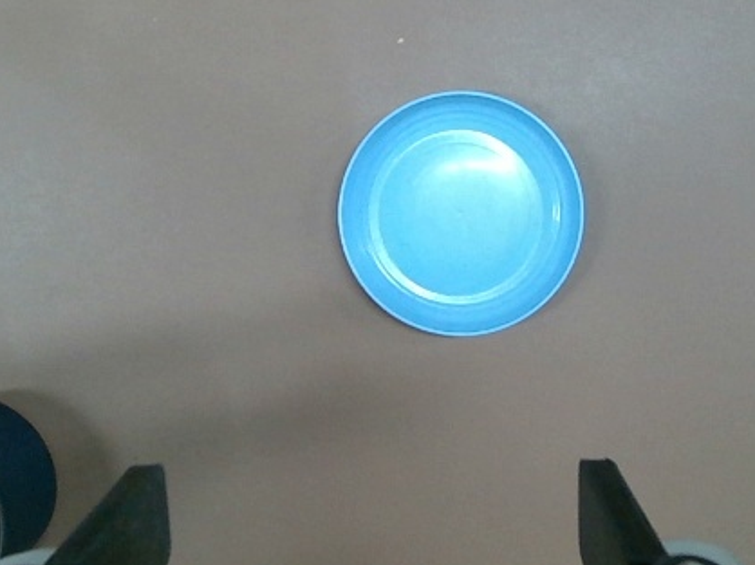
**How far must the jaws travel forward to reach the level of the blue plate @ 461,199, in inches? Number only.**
16.6

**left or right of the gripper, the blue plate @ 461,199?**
right

